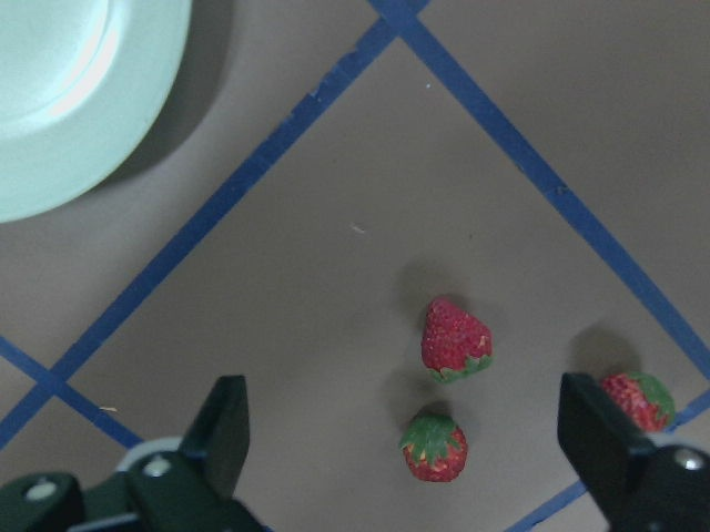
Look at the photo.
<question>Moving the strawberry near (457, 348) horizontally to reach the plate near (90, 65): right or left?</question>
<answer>left</answer>
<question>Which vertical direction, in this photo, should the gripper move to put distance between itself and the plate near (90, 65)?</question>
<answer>down</answer>
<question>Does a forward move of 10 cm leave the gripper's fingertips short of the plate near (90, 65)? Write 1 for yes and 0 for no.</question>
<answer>0</answer>
